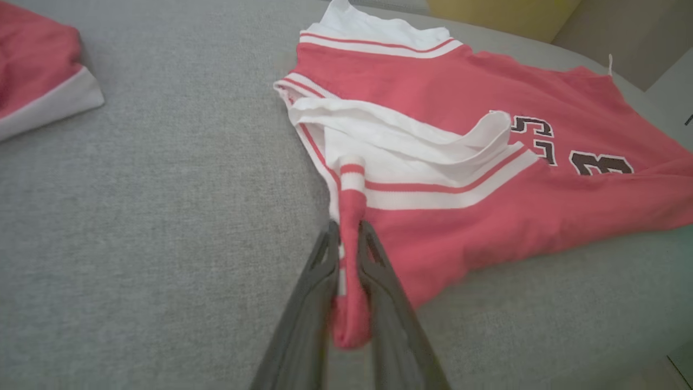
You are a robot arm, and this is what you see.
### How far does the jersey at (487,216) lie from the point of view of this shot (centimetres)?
Roughly 14.5 centimetres.

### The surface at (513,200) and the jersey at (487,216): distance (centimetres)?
Roughly 2.5 centimetres.

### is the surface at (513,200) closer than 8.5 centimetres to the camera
No.

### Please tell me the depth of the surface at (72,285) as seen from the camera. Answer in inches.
Roughly 4.0 inches.

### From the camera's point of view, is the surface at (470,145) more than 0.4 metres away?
No.

